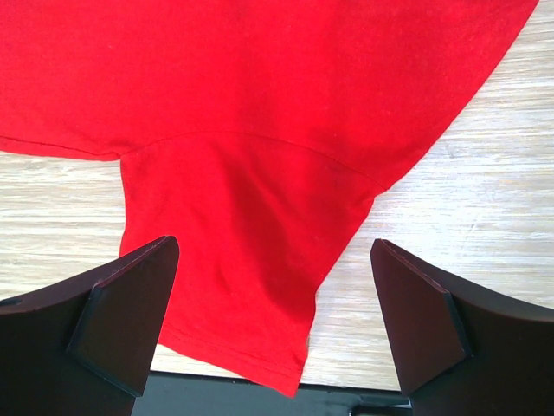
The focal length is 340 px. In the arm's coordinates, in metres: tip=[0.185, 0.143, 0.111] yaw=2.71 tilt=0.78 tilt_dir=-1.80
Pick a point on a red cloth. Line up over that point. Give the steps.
Red cloth: pixel (258, 120)
Going straight down, the gripper lands at: (301, 218)
Gap right in the image ≈ -0.032 m
Gap up in the image ≈ 0.069 m
Image right, in the arm's axes = (cos(yaw), sin(yaw)) = (cos(2.71), sin(2.71)) = (-0.908, 0.418)
Image up, in the arm's axes = (-sin(yaw), cos(yaw)) = (-0.418, -0.908)
Move = gap right × image right + gap up × image up = -0.032 × (-0.908, 0.418) + 0.069 × (-0.418, -0.908) = (0.000, -0.076) m
Target = tip + move = (0.185, 0.143) + (0.000, -0.076) = (0.185, 0.067) m
Length of the move = √(0.000² + (-0.076)²) = 0.076 m
Lined up already (within 0.02 m)? 0.076 ≥ 0.02, so no
